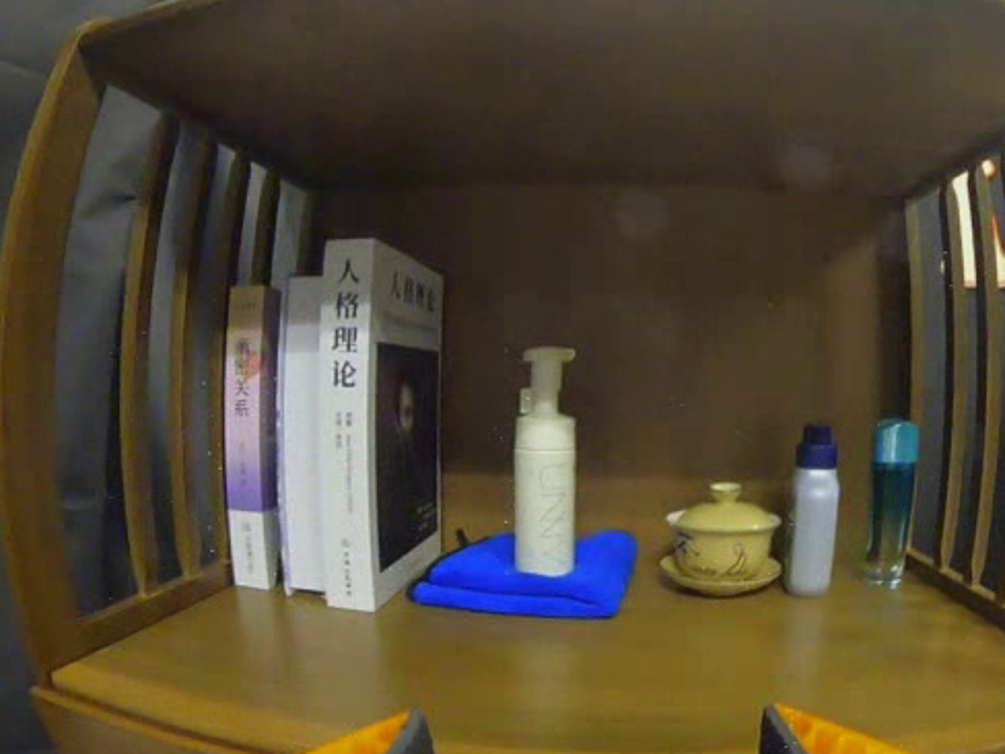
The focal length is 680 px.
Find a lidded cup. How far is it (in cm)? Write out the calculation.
Pixel: (723, 536)
Endpoints: (670, 538), (773, 538)
Span in pixels = 773 − 670 = 103 px
Real span ≈ 7.2 cm
Depth = focal length × real span / span in pixels = 680 × 7.2 / 103 = 47.5 cm
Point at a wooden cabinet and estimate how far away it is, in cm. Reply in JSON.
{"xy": [602, 349], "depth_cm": 56.5}
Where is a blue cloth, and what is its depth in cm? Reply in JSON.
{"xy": [526, 594], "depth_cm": 42.4}
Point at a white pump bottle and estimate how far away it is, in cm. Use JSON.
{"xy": [544, 460], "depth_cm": 46.5}
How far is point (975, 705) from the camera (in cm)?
26.9
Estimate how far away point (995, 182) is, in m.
0.398
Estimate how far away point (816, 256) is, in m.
0.551
